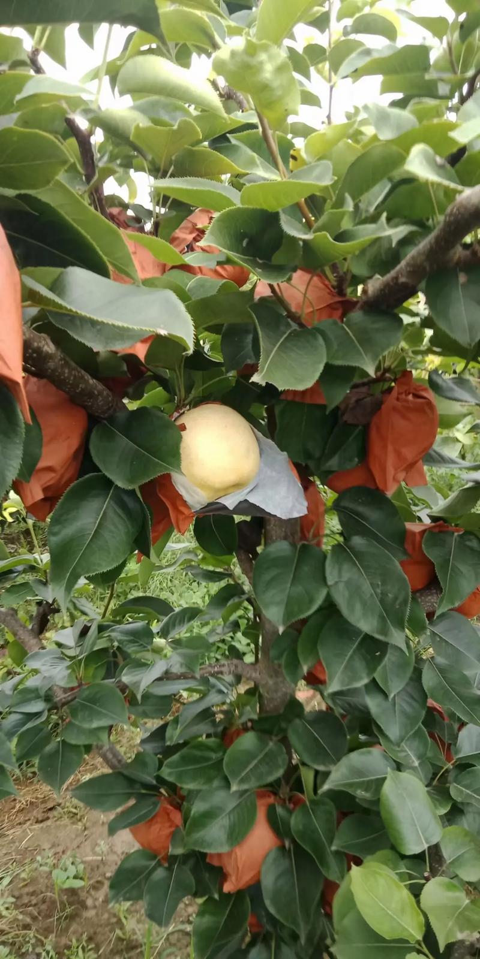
Taking its longest dimension, the dark green leaves at (90, 531) measure about 10.7 centimeters.
Based on the photo, the length of the green leaf at (111, 310) is estimated at 11.2 centimeters.
The estimated width of the dark green leaves at (90, 531) is 7.3 centimeters.
The white paper wrapper at (257, 493) measures 10.9 centimeters across.
To grasp the yellow pear at (218, 450), the gripper must open about 7.0 centimeters.
Depth comparison of the dark green leaves at (90, 531) and the thick tree trunk at (269, 631): the farther is the thick tree trunk.
The camera depth at the green leaf at (111, 310) is 46.5 centimeters.
